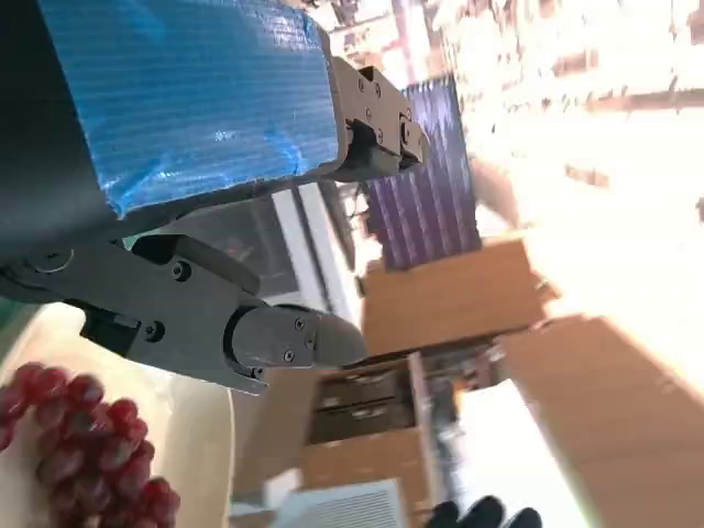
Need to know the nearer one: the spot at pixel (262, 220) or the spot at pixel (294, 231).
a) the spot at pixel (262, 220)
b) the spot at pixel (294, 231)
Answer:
b
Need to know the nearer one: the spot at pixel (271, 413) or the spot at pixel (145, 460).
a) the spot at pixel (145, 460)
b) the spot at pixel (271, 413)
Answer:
a
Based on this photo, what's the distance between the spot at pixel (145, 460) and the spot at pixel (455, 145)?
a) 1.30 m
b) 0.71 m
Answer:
a
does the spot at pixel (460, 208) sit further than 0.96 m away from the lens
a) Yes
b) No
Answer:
a
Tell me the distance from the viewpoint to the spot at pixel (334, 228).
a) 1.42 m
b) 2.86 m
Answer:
a
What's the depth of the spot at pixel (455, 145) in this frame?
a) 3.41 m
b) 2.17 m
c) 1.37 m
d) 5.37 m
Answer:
c
